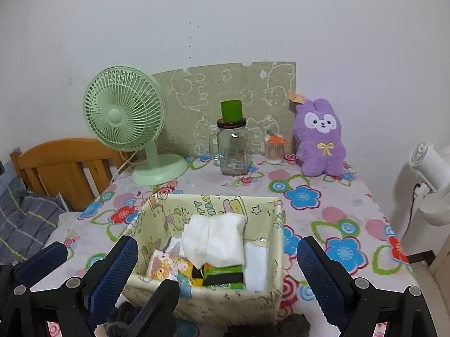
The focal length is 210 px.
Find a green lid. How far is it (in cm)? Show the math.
Pixel: (231, 108)
Edges: (221, 112), (242, 110)
Apparent size = √((242 − 221)² + (112 − 110)²) = 21 px
Physical size ≈ 4.9 cm
Distance = focal length × physical size / apparent size = 210 × 4.9 / 21 = 49.0 cm
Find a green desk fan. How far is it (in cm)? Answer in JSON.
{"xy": [125, 108], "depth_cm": 40.9}
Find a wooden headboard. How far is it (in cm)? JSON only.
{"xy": [50, 167], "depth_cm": 81.3}
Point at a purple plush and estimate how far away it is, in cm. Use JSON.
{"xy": [317, 128], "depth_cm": 48.3}
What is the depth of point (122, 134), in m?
0.45
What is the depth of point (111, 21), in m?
0.49
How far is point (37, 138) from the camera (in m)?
0.77
